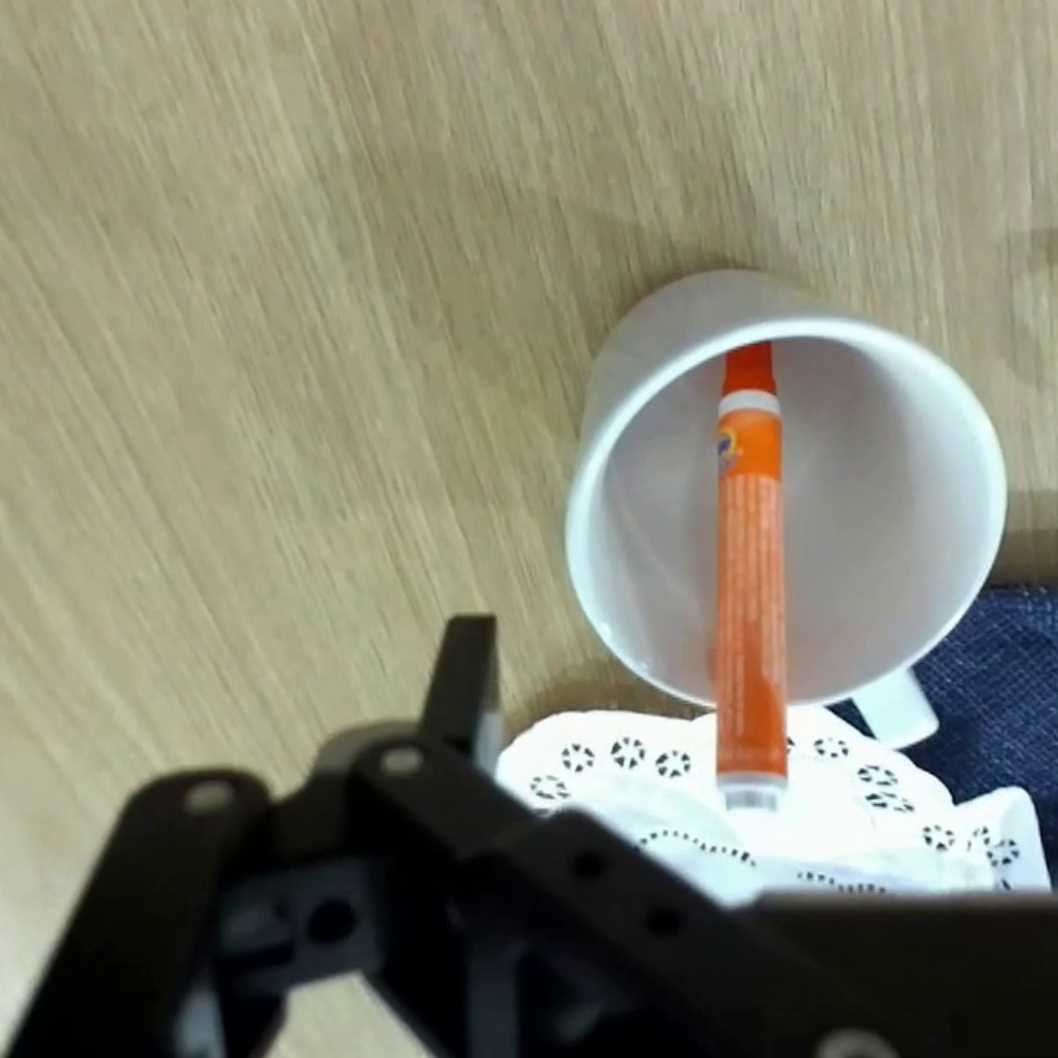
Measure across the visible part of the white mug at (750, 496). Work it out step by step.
Real size ~ 9.7 cm
Edges: (580, 437), (984, 577)
Apparent size = sqrt((984 - 580)**2 + (577 - 437)**2) = 428 px
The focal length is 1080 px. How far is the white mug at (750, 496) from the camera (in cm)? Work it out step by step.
Depth = focal length * real size / apparent size = 1080 * 9.7 / 428 = 24.5 cm
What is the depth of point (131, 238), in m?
0.28
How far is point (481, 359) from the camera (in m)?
0.30
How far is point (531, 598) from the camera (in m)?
0.34
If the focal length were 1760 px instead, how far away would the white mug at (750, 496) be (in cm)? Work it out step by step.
Depth = focal length * real size / apparent size = 1760 * 9.7 / 428 = 39.9 cm
